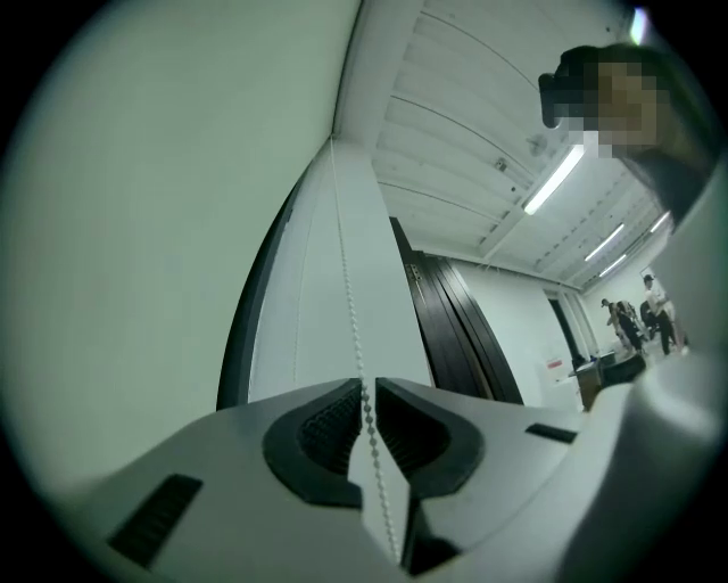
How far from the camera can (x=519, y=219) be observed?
1.57 metres

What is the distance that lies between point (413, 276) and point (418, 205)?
1581 mm

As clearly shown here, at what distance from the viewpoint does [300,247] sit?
1.027 ft

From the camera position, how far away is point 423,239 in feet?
6.74

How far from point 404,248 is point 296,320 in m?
0.35

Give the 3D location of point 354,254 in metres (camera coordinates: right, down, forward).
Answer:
(-0.023, -0.075, 0.333)

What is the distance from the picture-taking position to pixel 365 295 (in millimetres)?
287

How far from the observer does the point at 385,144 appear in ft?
3.72

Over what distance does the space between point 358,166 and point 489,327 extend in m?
0.81

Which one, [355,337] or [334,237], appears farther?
[334,237]

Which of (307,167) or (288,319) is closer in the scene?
(288,319)

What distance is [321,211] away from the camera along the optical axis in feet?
1.28

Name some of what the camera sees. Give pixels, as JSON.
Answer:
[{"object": "chain", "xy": [347, 284]}]

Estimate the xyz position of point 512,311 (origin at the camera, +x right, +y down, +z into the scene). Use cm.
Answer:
(208.8, 27.6, 200.7)

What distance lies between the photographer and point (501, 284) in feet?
7.51

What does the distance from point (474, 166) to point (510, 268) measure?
6.574ft

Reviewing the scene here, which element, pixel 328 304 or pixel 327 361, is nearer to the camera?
pixel 327 361

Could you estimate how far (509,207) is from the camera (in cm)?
162.6
